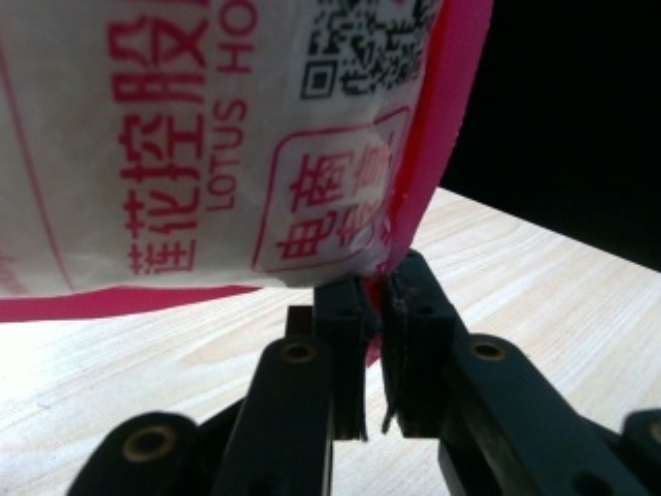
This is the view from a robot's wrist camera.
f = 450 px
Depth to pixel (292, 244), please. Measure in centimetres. 8.5 centimetres.
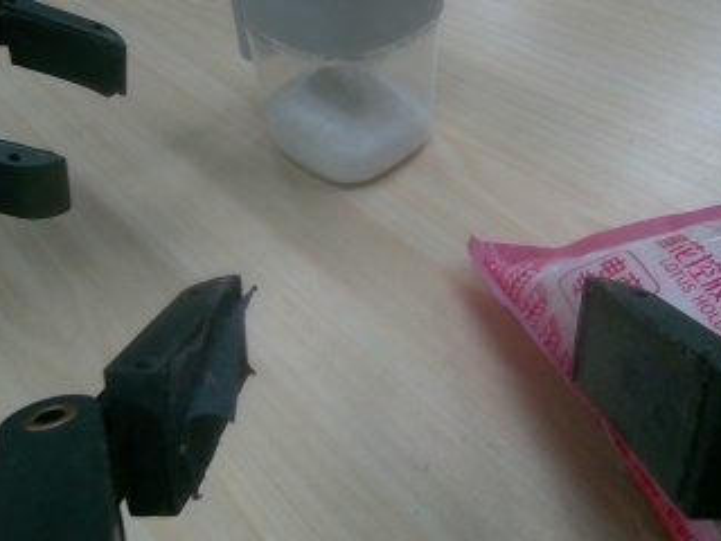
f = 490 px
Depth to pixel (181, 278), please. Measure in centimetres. 20.7 centimetres.
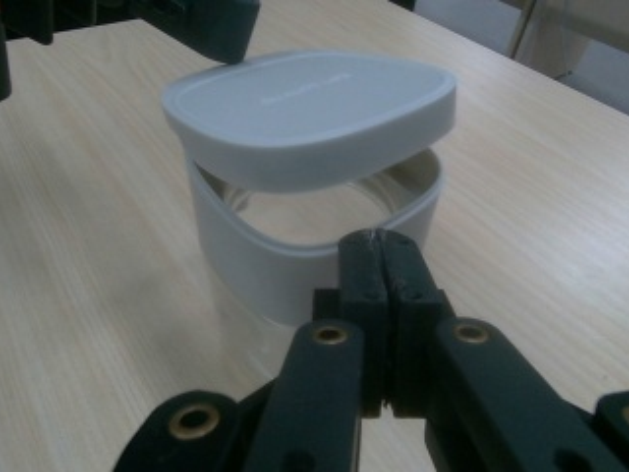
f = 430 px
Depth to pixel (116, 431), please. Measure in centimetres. 17.4 centimetres.
